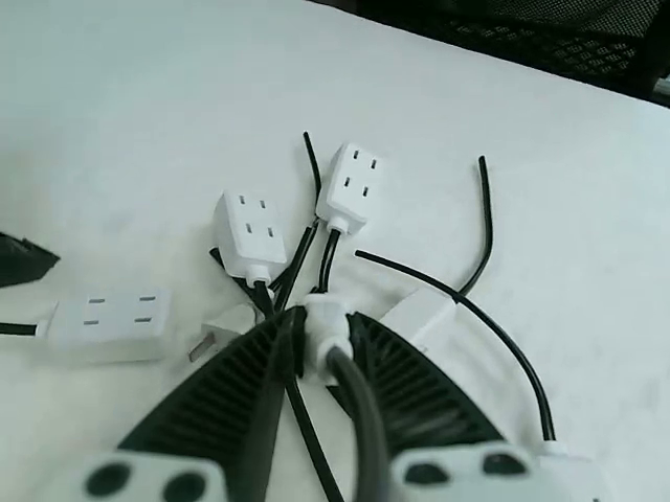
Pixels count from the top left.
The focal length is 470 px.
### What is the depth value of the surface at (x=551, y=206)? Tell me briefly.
Measured from the camera, the surface at (x=551, y=206) is 29.1 centimeters away.

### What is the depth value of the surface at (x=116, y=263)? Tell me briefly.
Measured from the camera, the surface at (x=116, y=263) is 24.4 centimeters away.

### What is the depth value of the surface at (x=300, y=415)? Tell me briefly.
Measured from the camera, the surface at (x=300, y=415) is 19.6 centimeters away.

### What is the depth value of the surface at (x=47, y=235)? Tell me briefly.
Measured from the camera, the surface at (x=47, y=235) is 25.2 centimeters away.

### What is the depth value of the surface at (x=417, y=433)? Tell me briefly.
Measured from the camera, the surface at (x=417, y=433) is 8.4 centimeters away.

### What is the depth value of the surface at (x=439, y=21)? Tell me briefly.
Measured from the camera, the surface at (x=439, y=21) is 72.6 centimeters away.

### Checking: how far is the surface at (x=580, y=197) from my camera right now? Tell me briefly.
Relative to the camera, the surface at (x=580, y=197) sits at a depth of 29.8 centimeters.

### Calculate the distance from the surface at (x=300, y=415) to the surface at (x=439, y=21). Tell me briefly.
The distance from the surface at (x=300, y=415) to the surface at (x=439, y=21) is 69.6 centimeters.

